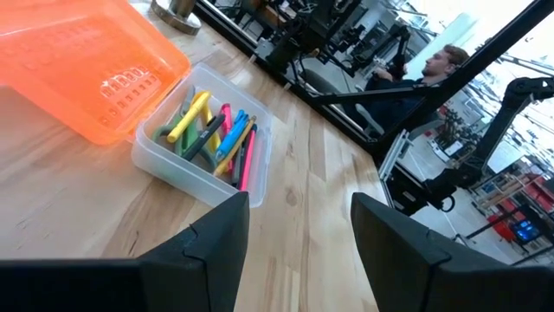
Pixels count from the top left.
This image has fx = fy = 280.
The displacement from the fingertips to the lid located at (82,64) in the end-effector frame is 21.0 cm left, 4.9 cm up and 20.0 cm forward.
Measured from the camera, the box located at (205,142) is 30.5 cm away.
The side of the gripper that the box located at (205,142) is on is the left.
